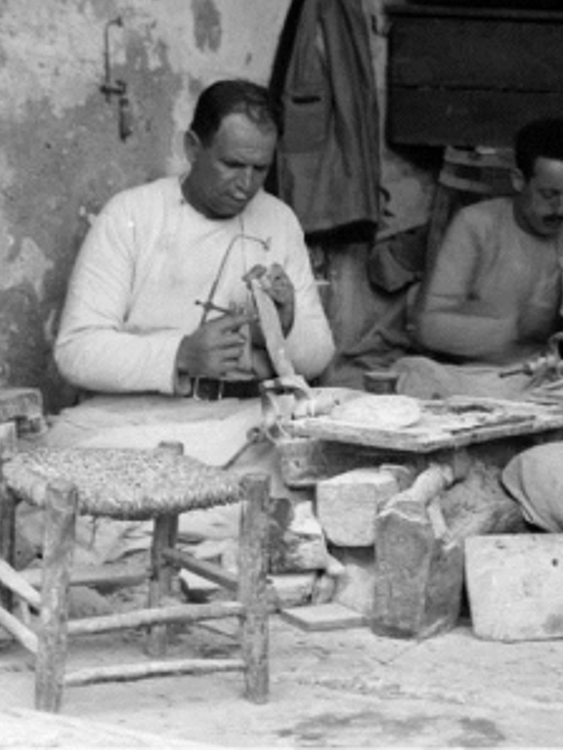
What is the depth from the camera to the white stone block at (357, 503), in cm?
580.1
